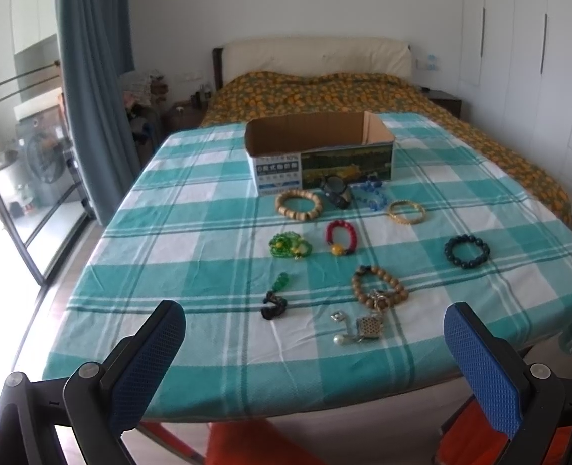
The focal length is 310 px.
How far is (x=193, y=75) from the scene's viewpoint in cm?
241.9

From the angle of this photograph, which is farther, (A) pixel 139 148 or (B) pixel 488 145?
(A) pixel 139 148

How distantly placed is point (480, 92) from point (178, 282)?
9.780 feet

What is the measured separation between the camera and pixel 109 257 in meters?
0.458

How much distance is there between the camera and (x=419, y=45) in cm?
233.2

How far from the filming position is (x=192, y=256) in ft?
1.485

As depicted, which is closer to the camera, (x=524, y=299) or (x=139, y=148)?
(x=524, y=299)

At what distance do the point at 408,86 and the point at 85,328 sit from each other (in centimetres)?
269.2

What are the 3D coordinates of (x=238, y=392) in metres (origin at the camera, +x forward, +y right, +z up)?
(0.278, -0.050, -0.159)

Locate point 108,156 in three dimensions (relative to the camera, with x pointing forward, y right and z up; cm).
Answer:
(170.8, -114.8, 46.6)

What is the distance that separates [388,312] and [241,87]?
7.309ft

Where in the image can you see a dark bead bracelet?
[466,251]

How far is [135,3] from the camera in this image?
1941 mm

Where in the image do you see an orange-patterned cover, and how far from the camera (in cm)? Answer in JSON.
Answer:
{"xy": [366, 95], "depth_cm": 216.4}

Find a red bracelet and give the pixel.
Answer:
(341, 236)

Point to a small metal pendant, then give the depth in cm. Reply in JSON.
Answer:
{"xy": [364, 329], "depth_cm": 31.6}

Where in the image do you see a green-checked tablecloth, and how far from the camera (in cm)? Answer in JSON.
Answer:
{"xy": [195, 245], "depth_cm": 47.4}

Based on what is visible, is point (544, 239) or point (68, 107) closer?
point (544, 239)

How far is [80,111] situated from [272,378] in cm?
192.9

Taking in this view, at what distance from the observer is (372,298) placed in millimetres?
351

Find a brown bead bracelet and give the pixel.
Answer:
(380, 285)

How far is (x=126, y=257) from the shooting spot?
17.98 inches

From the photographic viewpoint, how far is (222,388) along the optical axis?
28.2 cm
